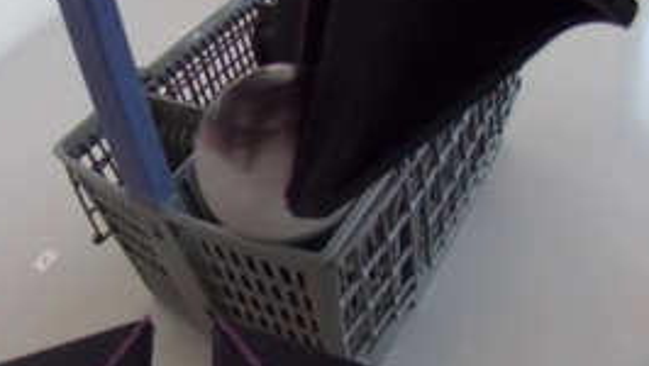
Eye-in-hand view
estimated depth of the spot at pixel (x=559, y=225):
0.307 meters
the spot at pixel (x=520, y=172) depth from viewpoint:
0.341 meters
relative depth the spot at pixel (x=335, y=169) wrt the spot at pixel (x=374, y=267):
-0.094 meters
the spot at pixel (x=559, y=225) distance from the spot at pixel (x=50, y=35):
0.640 meters
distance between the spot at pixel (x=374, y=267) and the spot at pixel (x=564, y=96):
0.266 meters
